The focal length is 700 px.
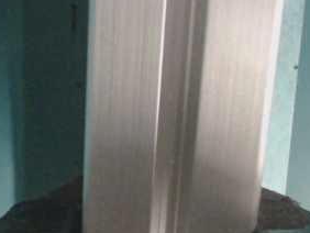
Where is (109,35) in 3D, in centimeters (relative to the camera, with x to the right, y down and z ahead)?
(-0.7, -1.2, 10.5)

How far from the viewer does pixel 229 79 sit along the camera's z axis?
0.106 metres

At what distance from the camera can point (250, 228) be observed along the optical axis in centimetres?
11.1

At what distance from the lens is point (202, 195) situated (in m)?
0.110

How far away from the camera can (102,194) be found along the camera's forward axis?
0.110m

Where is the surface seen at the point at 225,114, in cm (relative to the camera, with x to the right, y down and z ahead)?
(1.1, 0.0, 10.7)

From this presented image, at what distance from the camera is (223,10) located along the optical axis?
104 millimetres

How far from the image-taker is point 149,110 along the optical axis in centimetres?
10.8

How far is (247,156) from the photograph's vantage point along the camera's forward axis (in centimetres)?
10.9

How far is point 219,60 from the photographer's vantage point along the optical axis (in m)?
0.106

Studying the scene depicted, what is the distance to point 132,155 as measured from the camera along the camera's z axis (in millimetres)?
109
